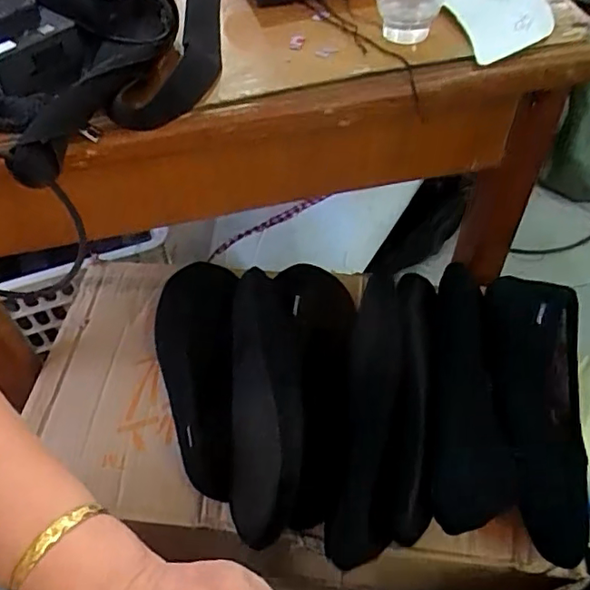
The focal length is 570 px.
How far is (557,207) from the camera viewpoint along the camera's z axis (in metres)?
1.17

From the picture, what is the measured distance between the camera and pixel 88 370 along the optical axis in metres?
0.61

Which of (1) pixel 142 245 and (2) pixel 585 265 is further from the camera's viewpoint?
(2) pixel 585 265

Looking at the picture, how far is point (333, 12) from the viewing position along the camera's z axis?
503 mm

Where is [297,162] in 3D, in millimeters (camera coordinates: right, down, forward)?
(1, -108, 476)

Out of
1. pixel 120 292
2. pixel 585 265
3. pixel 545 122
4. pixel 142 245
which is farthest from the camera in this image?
pixel 585 265

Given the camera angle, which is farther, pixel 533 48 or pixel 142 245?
pixel 142 245

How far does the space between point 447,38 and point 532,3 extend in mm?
70

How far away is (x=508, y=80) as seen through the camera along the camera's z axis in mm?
466

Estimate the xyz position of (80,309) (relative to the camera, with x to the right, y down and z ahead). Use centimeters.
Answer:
(-25.7, 1.8, 67.4)

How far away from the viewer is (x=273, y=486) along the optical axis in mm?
445

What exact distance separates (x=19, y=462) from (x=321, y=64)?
34.6cm

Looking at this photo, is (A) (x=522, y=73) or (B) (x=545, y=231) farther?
(B) (x=545, y=231)

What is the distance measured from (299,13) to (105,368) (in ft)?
1.31

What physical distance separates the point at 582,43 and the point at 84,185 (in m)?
0.40

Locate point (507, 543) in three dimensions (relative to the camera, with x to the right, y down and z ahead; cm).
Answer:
(18.4, 21.5, 49.8)

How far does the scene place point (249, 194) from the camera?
0.49 metres

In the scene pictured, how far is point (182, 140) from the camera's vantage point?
42.0 cm

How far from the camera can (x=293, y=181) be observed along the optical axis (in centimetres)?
49.8

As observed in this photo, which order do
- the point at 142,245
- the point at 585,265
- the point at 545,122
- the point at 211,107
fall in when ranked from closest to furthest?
the point at 211,107, the point at 545,122, the point at 142,245, the point at 585,265

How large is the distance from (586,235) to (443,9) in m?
0.79

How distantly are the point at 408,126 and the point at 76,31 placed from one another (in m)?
0.27

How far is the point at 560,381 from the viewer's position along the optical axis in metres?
0.54
